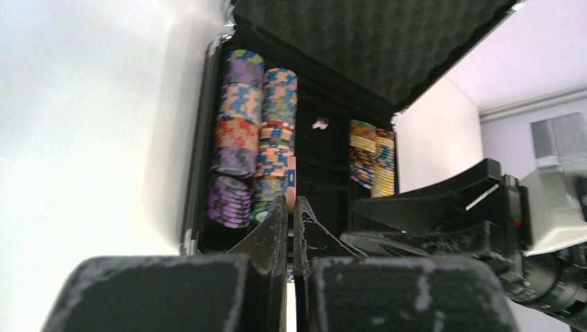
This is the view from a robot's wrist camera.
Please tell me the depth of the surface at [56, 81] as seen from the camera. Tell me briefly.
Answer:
Approximately 21.5 cm.
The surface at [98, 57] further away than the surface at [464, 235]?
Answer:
Yes.
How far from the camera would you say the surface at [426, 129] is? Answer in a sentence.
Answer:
That's 60.8 cm.
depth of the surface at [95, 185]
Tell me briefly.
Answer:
22.0 cm, roughly.
